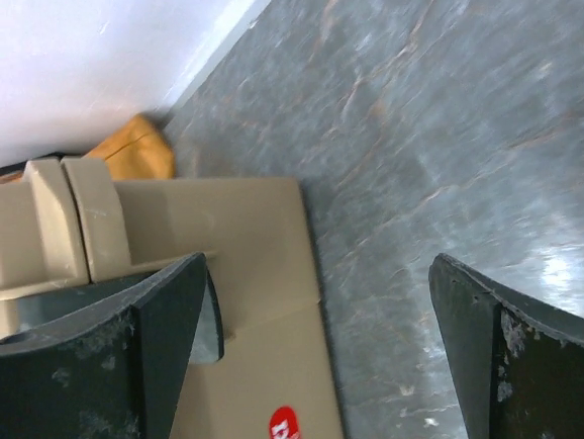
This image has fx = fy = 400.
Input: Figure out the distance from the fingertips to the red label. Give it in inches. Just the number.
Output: 8
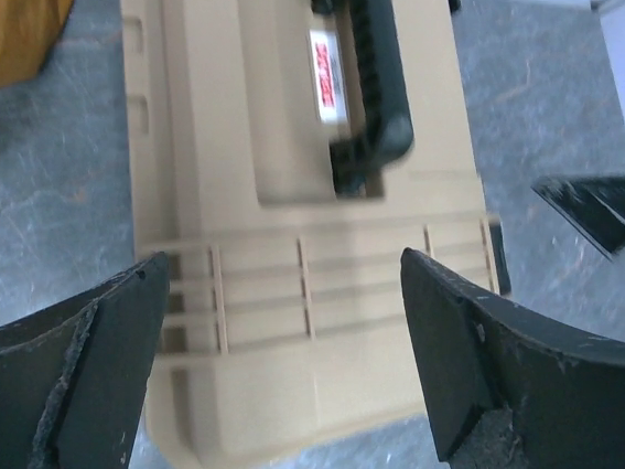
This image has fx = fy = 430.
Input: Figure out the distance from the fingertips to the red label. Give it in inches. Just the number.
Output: 7
